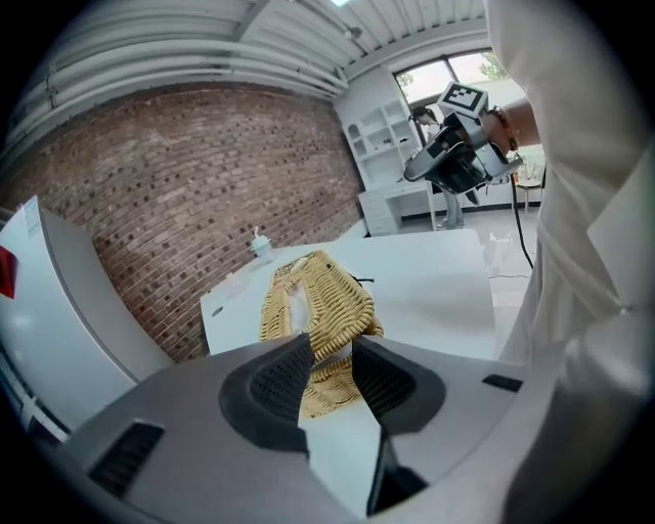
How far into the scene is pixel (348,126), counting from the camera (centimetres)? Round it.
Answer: 204 centimeters
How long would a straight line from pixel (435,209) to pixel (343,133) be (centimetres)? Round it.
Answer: 205 centimeters
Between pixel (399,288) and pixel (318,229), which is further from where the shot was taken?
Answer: pixel (318,229)
